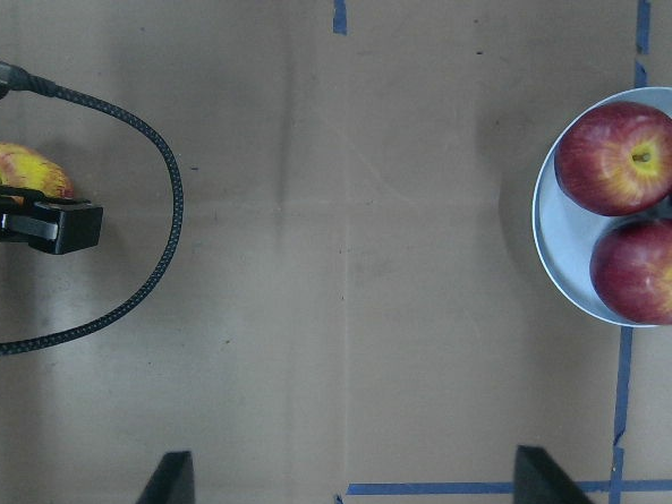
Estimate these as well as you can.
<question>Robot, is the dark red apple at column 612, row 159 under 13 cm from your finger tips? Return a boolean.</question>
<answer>False</answer>
